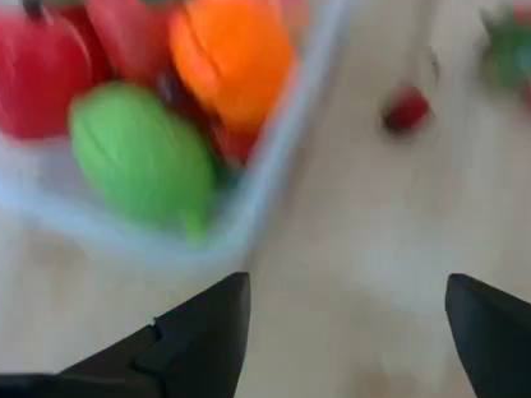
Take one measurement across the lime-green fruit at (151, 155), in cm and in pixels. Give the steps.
Real size ≈ 4.7 cm
Opposite edges: (109, 208), (182, 118)
Apparent size = √((182 − 109)² + (208 − 118)²) = 116 px
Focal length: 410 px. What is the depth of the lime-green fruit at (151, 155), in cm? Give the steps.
Depth = focal length × real size ÷ apparent size = 410 × 4.7 ÷ 116 = 16.6 cm
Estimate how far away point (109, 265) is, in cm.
20.4
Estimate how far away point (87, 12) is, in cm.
17.5
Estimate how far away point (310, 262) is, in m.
0.204
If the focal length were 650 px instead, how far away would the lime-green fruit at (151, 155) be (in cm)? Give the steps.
Depth = focal length × real size ÷ apparent size = 650 × 4.7 ÷ 116 = 26.3 cm
